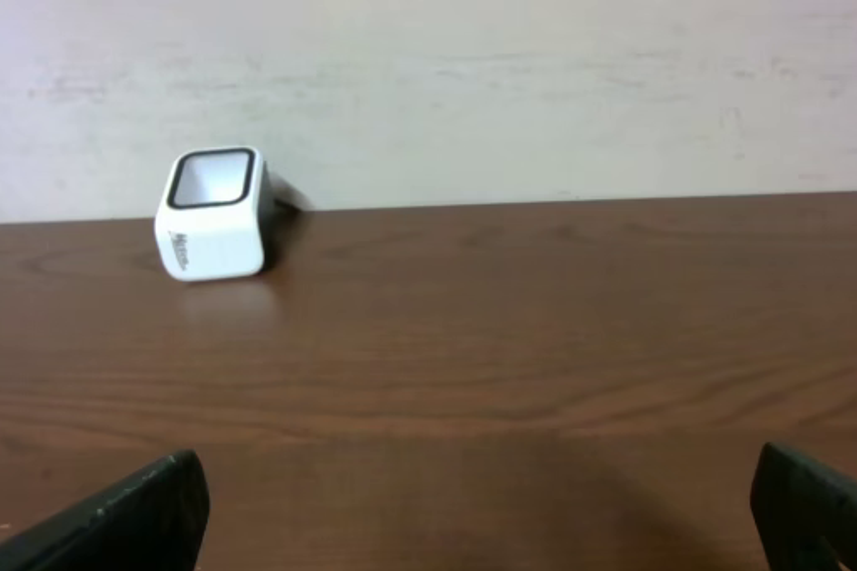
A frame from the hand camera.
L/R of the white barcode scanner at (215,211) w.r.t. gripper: left
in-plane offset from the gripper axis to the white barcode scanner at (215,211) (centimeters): 23 left; 5 down
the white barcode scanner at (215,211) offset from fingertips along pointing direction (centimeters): 38
